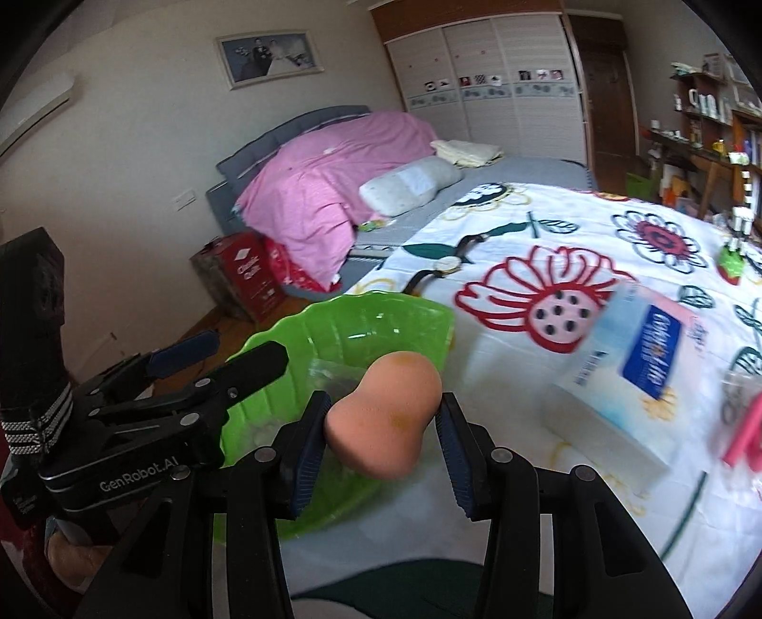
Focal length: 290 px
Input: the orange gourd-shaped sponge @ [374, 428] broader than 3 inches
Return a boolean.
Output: False
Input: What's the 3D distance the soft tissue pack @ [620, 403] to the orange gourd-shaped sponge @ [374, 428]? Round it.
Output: 5 inches
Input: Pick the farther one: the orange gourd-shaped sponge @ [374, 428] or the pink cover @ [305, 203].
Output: The pink cover
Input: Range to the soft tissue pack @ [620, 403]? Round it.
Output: 4 inches
